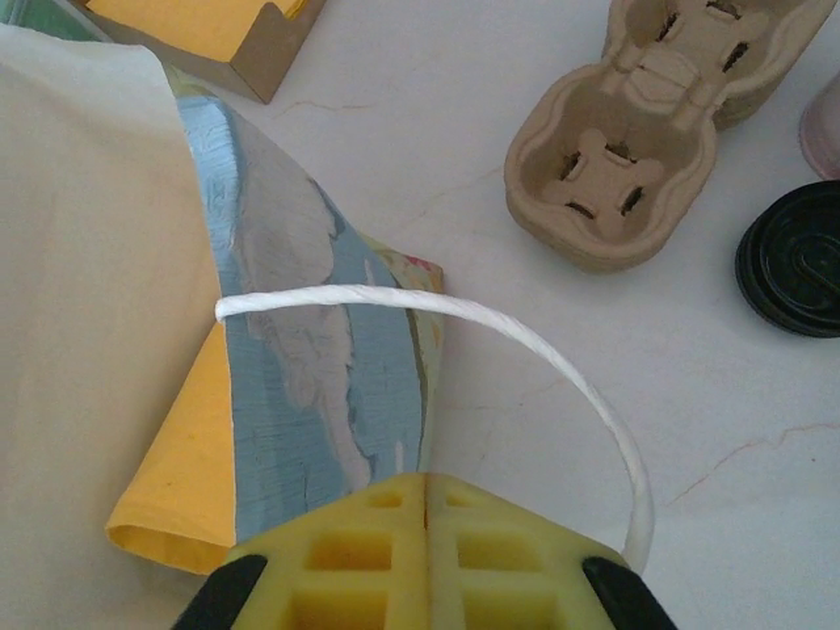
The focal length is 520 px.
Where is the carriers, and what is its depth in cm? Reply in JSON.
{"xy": [617, 131], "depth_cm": 32.4}
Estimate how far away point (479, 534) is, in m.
0.071
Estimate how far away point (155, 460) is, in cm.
23.3
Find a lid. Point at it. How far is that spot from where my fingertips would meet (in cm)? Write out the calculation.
Where the fingertips would meet: at (424, 499), depth ≈ 9.4 cm
Lid: at (792, 257), depth ≈ 31.3 cm
Ahead = object depth − fingertip depth = 31.3 − 9.4 = 21.9 cm
Right of the fingertips ≈ 22.9 cm
Down from the fingertips ≈ -6.9 cm
Distance = √(ahead² + right² + down²) = √(21.9² + 22.9² + (-6.9)²) = 32.4 cm
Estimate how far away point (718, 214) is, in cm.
35.2
